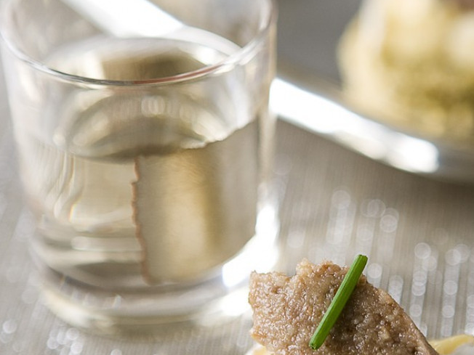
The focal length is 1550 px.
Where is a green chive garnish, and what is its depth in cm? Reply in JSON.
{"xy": [338, 301], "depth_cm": 27.4}
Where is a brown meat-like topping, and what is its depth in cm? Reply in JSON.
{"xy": [353, 340], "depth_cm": 27.6}
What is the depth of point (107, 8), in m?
0.345
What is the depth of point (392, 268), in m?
0.344
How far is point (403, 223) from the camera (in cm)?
35.8
